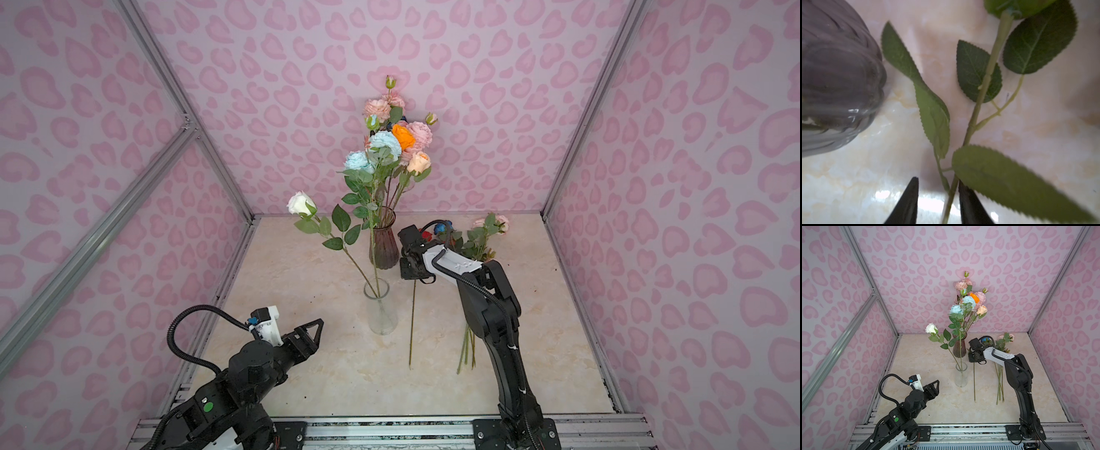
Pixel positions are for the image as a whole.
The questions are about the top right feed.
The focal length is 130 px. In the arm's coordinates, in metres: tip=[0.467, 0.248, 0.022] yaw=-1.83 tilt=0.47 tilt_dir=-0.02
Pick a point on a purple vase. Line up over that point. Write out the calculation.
Purple vase: at (818, 87)
Spot straight below the gripper: (937, 178)
Offset right in the image ≈ -0.042 m
Offset up in the image ≈ 0.061 m
Image right, in the arm's axes = (cos(yaw), sin(yaw)) = (cos(-1.83), sin(-1.83)) = (-0.256, -0.967)
Image up, in the arm's axes = (-sin(yaw), cos(yaw)) = (0.967, -0.256)
Move = offset right × image right + offset up × image up = -0.042 × (-0.256, -0.967) + 0.061 × (0.967, -0.256) = (0.070, 0.025) m
Target = tip + move = (0.467, 0.248) + (0.070, 0.025) = (0.537, 0.273) m
Length of the move = √(0.070² + 0.025²) = 0.074 m
Lined up to begin with (within 0.02 m)? 0.074 ≥ 0.02, so no
